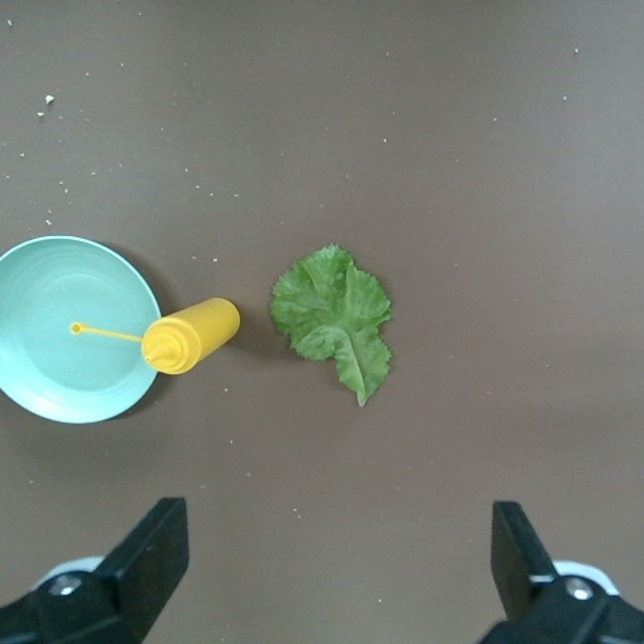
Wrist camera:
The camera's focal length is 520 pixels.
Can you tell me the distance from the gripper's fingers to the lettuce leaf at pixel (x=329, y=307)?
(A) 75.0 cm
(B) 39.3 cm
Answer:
B
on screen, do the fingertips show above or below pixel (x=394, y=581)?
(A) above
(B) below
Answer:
A
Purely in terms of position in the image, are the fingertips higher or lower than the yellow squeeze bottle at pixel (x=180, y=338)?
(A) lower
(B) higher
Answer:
A
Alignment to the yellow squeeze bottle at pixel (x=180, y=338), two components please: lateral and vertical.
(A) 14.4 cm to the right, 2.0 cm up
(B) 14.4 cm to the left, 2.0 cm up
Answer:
B
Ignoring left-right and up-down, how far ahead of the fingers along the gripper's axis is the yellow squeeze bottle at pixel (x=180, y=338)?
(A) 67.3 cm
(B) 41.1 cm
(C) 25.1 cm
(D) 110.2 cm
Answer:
C
